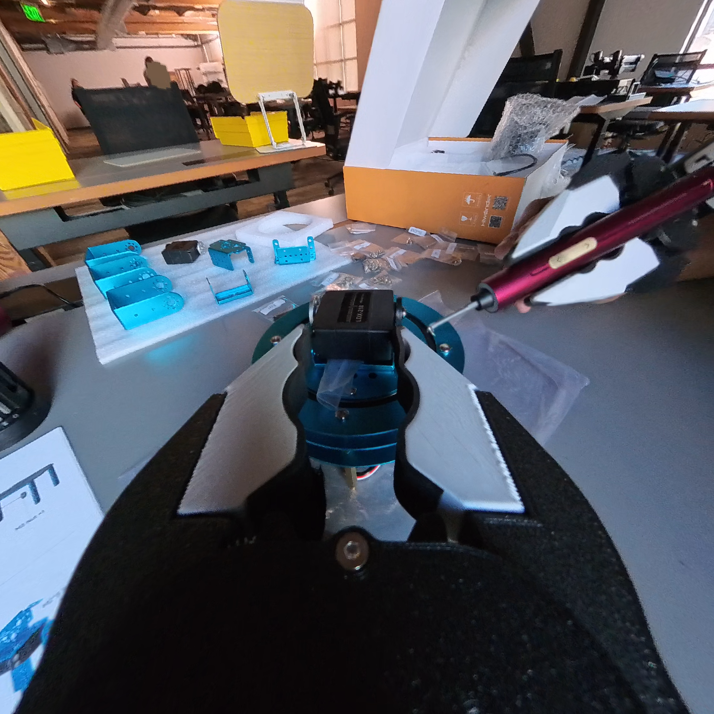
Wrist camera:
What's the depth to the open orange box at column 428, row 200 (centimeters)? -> Depth: 45 cm.
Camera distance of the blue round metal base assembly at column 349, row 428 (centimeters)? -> It's about 13 cm away.
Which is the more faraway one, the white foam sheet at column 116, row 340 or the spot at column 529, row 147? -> Probably the spot at column 529, row 147.
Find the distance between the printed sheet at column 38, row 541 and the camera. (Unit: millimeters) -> I'd say 175 mm.
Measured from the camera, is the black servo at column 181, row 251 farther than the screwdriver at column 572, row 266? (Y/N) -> Y.
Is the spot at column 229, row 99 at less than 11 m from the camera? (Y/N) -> Y.
